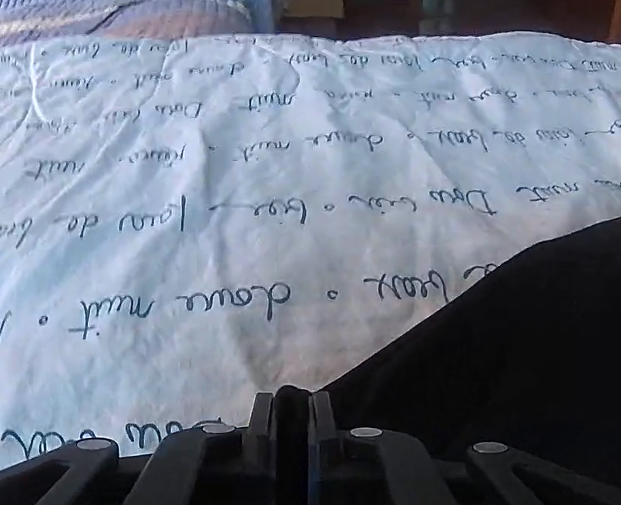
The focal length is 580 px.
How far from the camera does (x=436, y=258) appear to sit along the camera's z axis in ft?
0.877

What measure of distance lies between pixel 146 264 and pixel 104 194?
0.223 ft

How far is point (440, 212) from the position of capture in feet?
0.971

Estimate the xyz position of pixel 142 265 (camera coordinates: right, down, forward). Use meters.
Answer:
(-0.076, 0.006, 0.255)

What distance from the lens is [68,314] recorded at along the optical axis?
0.749ft

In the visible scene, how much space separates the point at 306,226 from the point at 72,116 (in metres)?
0.212

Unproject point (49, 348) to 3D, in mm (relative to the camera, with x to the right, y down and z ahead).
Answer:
(-105, 38, 213)

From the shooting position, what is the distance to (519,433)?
168mm

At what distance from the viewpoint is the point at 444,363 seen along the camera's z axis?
7.08 inches

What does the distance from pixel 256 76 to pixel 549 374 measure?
334 millimetres

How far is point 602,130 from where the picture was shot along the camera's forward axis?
391 mm

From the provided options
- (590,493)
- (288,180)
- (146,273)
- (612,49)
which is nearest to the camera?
(590,493)

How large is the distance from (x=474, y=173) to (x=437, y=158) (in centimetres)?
2.5

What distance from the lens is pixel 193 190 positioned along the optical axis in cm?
30.5

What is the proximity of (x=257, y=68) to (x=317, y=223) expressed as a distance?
213mm

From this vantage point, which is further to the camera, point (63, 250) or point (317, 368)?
point (63, 250)

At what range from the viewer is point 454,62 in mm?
475

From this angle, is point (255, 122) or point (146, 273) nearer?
point (146, 273)

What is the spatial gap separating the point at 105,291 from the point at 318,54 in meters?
0.307

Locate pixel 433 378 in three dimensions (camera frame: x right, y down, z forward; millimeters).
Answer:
(39, 40, 178)

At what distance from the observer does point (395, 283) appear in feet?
0.832

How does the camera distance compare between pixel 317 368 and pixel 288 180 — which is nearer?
pixel 317 368

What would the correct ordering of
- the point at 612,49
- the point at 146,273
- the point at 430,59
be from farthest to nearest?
the point at 612,49 > the point at 430,59 > the point at 146,273
